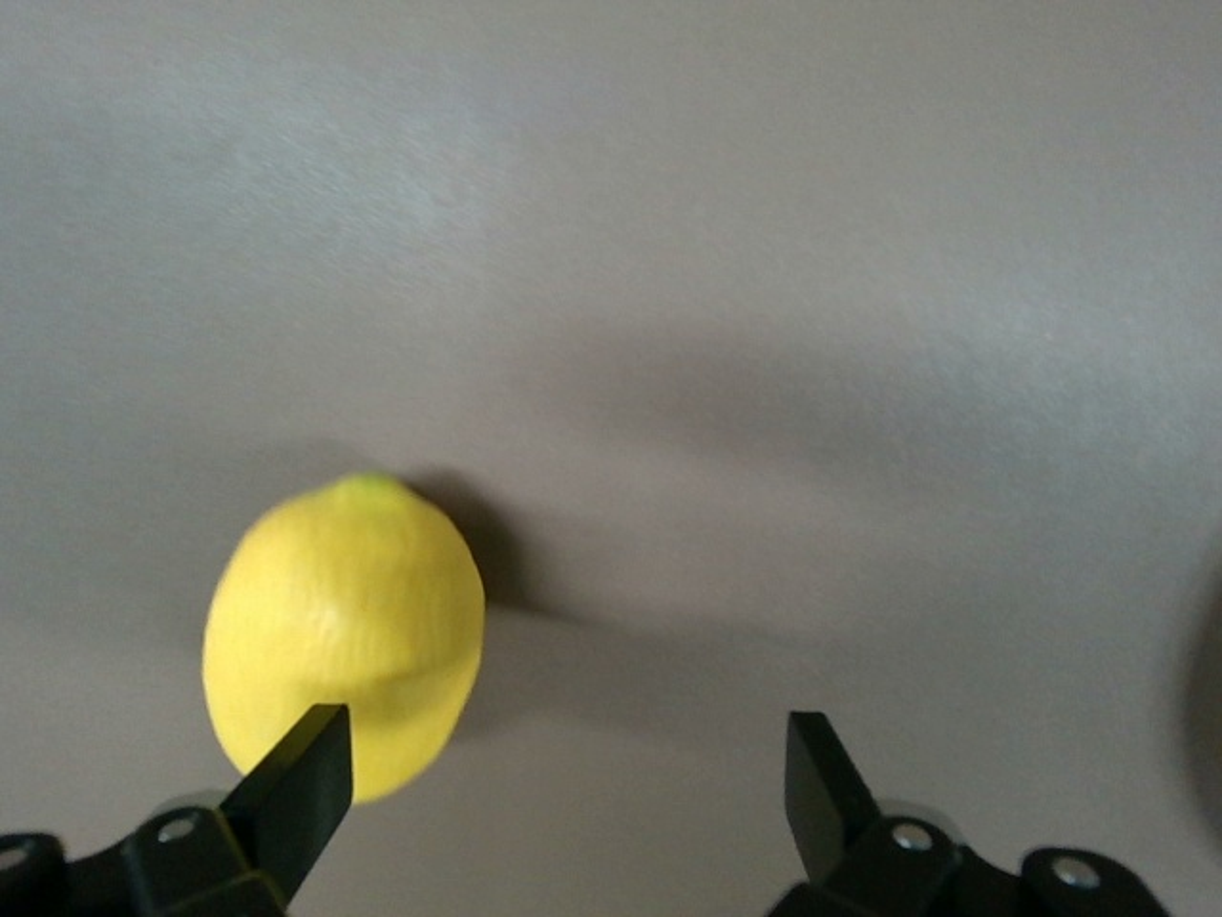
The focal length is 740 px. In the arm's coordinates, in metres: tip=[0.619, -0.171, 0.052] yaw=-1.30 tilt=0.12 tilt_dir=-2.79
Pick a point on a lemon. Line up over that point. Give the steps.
Lemon: at (350, 593)
Spot straight below the gripper: (580, 635)
Error right in the picture ~ -0.049 m
Error up in the picture ~ 0.033 m
Picture right, in the arm's axes = (cos(yaw), sin(yaw)) = (cos(-1.30), sin(-1.30)) = (0.267, -0.964)
Picture up, in the arm's axes = (-sin(yaw), cos(yaw)) = (0.964, 0.267)
Move = error right * picture right + error up * picture up = -0.049 * (0.267, -0.964) + 0.033 * (0.964, 0.267) = (0.019, 0.056) m
New position = tip + move = (0.619, -0.171) + (0.019, 0.056) = (0.638, -0.115) m
Length of the move = sqrt(0.019**2 + 0.056**2) = 0.059 m
Already lined up (within 0.02 m)? 0.059 >= 0.02, so no
